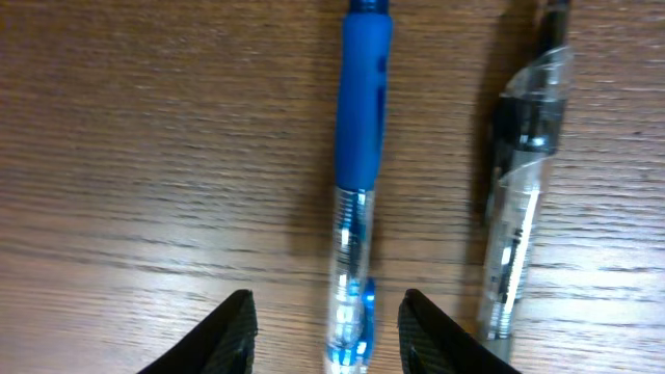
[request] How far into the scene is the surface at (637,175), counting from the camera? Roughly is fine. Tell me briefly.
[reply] The surface at (637,175) is at a depth of 9 centimeters.
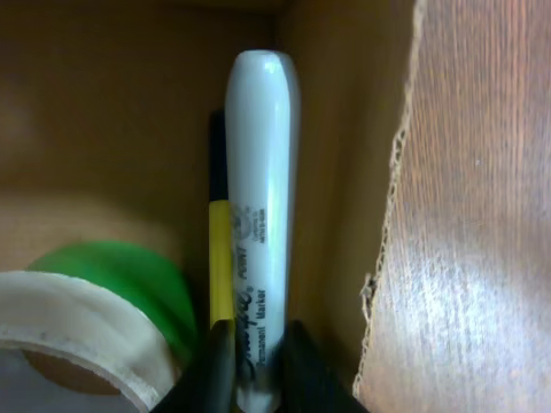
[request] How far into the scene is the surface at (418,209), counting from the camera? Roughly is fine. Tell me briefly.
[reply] The surface at (418,209) is at a depth of 18 centimeters.
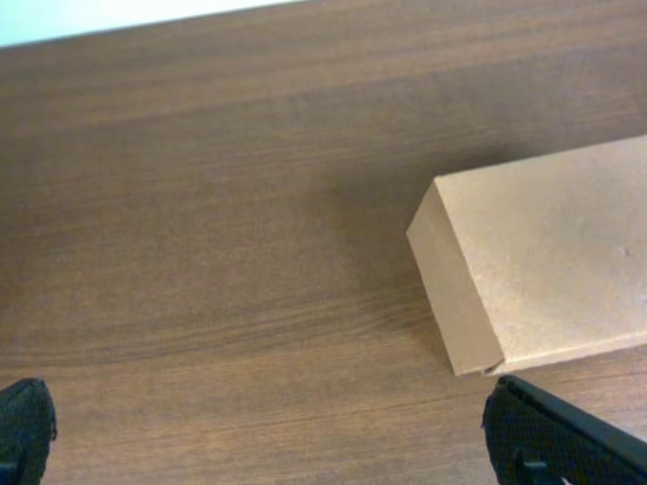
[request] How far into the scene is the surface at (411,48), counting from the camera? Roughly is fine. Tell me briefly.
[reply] The surface at (411,48) is at a depth of 53 centimeters.
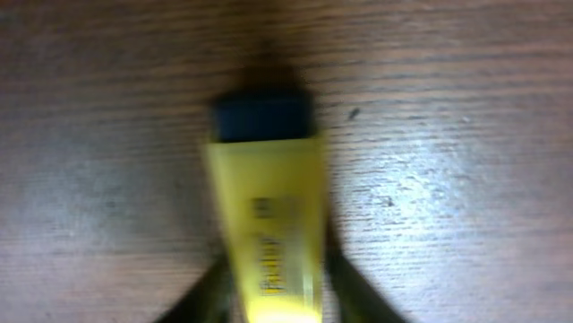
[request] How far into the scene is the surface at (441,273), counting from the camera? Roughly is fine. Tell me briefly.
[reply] The surface at (441,273) is at a depth of 10 centimeters.
